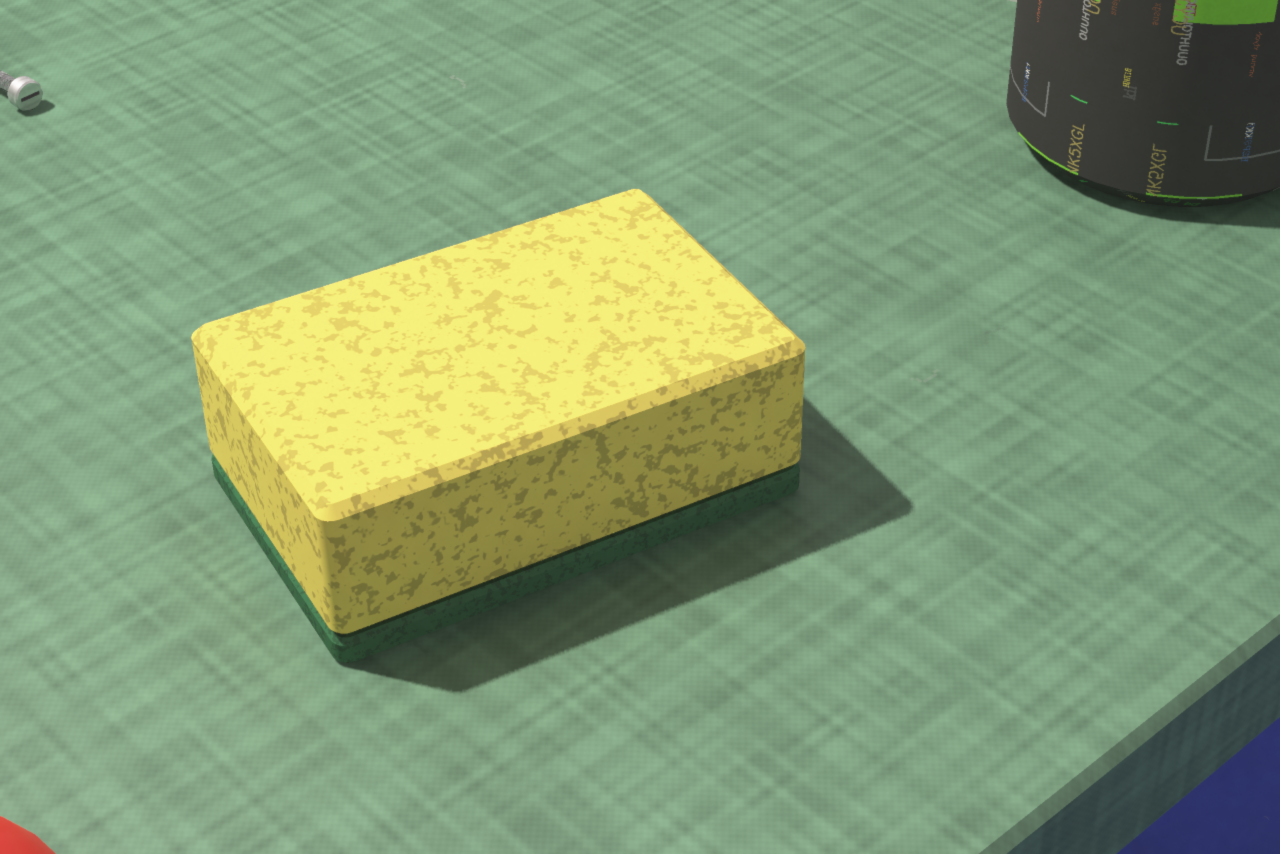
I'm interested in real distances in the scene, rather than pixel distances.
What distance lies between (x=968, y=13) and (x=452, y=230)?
157 mm

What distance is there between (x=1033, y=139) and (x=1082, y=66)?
0.088 ft

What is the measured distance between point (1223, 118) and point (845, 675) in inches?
6.57

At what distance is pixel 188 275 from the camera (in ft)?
1.59

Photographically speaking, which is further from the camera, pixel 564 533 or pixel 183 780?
pixel 564 533

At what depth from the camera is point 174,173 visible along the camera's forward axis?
1.695 ft

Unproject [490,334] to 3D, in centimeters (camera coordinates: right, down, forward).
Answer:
(-2.7, -1.7, 40.8)

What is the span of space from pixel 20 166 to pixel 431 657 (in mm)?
192

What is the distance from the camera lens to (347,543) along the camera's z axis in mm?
375

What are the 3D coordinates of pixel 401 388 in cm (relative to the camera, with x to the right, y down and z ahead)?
(-4.2, -0.7, 39.6)

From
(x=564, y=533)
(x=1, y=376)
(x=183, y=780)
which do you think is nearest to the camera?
(x=183, y=780)

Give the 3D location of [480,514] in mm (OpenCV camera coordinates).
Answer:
(-27, 15, 387)

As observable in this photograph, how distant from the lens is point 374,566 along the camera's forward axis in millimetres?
381

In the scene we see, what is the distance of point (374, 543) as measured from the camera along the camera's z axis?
0.38 m

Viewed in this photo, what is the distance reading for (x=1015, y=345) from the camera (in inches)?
18.22

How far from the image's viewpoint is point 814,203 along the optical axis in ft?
1.66

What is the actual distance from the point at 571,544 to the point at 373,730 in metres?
0.05

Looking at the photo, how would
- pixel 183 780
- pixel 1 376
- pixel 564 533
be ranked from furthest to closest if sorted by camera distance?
pixel 1 376 → pixel 564 533 → pixel 183 780

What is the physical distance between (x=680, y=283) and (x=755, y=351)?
25 millimetres

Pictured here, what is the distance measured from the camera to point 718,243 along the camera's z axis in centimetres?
49.3

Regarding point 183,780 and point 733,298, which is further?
point 733,298

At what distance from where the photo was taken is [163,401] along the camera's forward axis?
45.1 cm
